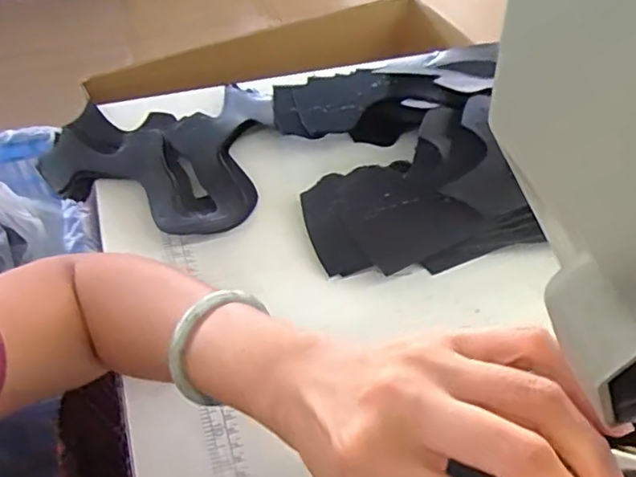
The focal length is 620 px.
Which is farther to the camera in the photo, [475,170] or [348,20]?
[348,20]

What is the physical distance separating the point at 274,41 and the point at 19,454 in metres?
0.76

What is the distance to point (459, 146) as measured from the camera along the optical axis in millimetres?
534

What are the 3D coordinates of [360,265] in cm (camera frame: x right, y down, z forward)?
(3.5, 2.2, 50.7)

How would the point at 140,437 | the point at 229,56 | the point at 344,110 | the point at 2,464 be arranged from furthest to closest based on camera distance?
the point at 229,56 > the point at 2,464 > the point at 344,110 > the point at 140,437

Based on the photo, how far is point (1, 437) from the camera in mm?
659

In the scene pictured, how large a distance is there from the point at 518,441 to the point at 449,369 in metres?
0.04

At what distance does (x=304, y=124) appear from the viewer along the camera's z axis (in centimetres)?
57.6

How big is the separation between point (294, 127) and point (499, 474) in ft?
1.50

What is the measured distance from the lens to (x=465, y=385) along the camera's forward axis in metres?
0.20

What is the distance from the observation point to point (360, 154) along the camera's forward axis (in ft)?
2.03

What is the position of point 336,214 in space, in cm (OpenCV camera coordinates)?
(1.6, -2.0, 52.0)

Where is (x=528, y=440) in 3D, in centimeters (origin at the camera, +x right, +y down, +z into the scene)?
(5.8, 5.6, 17.2)

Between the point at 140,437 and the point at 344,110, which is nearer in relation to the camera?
the point at 140,437

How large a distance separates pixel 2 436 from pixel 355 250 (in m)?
0.44

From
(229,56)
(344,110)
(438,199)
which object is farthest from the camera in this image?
(229,56)

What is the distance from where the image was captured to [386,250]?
0.50 metres

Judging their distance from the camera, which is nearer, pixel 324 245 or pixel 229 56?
pixel 324 245

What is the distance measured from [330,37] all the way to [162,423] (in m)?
0.87

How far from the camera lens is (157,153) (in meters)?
0.58

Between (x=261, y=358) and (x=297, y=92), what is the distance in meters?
0.41

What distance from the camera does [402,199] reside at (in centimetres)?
51.2

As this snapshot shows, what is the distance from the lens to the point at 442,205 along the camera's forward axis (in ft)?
1.66
